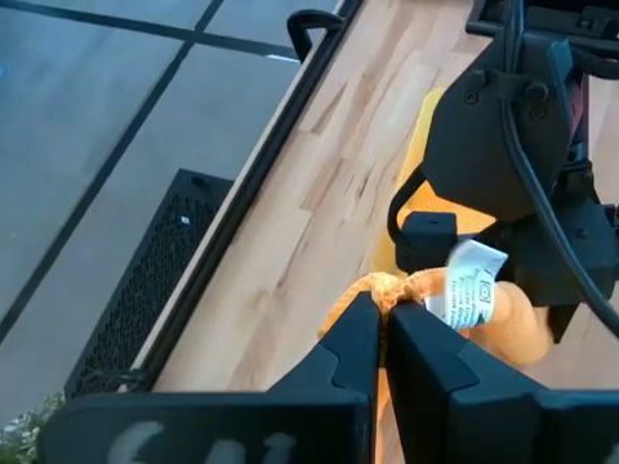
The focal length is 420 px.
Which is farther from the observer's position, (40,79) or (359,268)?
(40,79)

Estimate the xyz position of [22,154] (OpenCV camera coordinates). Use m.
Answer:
(-1.478, -0.402, 2.255)

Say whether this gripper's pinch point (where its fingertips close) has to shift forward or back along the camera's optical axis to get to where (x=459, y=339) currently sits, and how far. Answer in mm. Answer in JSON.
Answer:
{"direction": "back", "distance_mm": 35}

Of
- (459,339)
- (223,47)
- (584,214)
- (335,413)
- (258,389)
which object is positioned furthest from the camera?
(223,47)

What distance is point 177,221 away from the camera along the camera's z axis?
0.987 m

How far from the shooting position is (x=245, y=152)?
1.770m

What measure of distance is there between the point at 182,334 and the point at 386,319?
0.522 m

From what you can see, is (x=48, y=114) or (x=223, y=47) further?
(x=48, y=114)

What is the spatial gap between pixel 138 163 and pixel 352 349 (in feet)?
6.791

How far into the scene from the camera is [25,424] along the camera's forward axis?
377 mm

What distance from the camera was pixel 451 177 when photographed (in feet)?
0.610

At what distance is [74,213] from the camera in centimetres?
196.6

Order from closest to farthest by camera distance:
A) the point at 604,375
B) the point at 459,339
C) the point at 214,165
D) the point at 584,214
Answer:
the point at 459,339
the point at 584,214
the point at 604,375
the point at 214,165

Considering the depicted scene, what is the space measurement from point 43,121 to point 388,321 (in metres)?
2.708

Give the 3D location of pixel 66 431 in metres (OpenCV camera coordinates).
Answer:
(-0.021, 0.017, 0.037)

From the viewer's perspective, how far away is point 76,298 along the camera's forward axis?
1768 mm

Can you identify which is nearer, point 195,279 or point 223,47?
point 195,279

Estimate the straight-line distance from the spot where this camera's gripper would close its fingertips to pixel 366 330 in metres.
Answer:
0.030

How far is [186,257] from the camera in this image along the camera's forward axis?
946 millimetres

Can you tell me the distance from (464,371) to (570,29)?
0.190 metres

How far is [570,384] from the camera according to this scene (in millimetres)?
401

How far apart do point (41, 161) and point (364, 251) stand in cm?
220.6

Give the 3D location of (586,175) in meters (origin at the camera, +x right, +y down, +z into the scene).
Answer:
(0.149, -0.030, 0.213)

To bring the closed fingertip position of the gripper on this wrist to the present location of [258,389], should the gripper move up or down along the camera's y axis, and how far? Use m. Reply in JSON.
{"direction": "down", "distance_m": 0.169}

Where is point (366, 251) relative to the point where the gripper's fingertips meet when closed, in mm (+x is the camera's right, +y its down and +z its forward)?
(56, 5, 419)

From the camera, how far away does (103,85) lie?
2273 millimetres

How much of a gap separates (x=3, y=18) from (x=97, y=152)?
1.600 m
